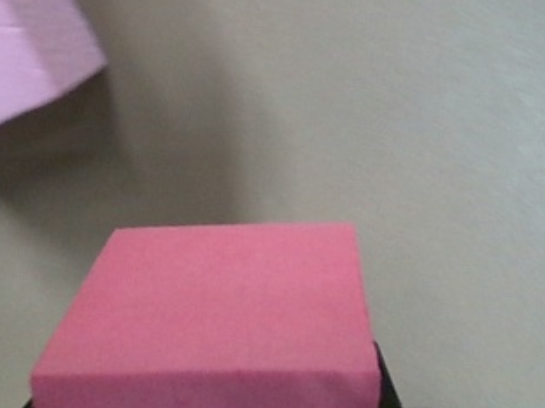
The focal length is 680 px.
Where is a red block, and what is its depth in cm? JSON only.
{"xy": [204, 380], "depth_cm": 10.9}
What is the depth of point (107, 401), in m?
0.111
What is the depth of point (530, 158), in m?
0.225
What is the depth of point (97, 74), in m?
0.220
